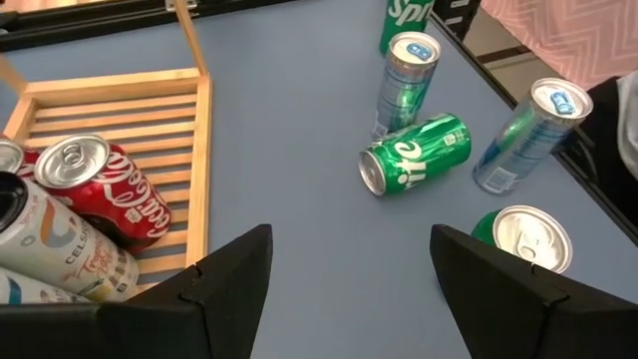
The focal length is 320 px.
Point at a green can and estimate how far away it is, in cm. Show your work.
Position in the image: (420, 151)
Opposite edges: (362, 178), (467, 128)
Span in the image = sqrt((467 - 362)^2 + (178 - 128)^2) = 116 px
Physical span: about 13.1 cm
Depth = focal length * physical span / span in the image = 320 * 13.1 / 116 = 36.1 cm
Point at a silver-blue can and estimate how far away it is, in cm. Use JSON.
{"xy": [554, 108], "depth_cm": 28.7}
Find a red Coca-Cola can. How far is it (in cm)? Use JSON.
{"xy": [87, 173], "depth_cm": 25.3}
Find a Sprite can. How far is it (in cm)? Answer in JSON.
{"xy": [516, 228], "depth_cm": 23.3}
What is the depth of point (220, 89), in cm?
49.1
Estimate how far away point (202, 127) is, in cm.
42.6
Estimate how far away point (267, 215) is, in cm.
37.6
